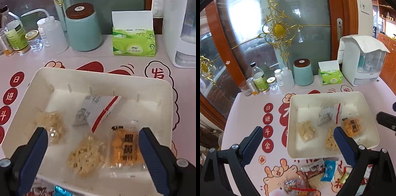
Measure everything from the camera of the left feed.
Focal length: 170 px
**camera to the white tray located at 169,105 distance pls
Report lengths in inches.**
about 11.8 inches

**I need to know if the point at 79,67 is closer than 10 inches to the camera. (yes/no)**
no

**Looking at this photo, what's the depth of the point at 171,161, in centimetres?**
about 8.0 centimetres

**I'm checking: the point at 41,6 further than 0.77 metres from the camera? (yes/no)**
no

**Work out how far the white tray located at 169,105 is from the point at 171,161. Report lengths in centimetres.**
about 24.1 centimetres

